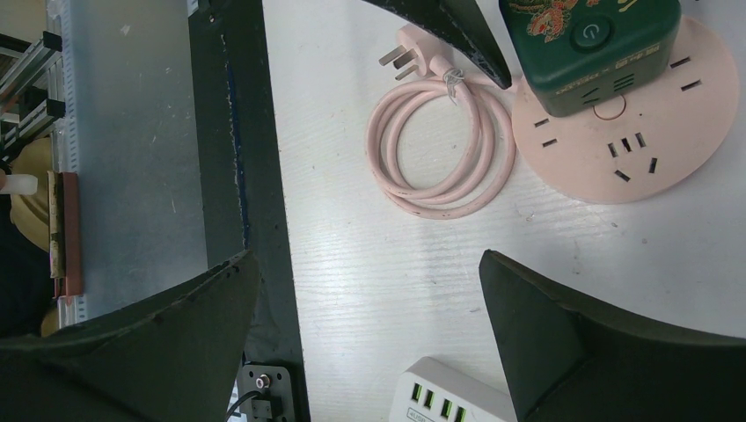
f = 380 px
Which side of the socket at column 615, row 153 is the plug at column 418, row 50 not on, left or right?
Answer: right
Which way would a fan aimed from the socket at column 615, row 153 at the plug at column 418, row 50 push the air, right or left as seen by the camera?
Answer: left
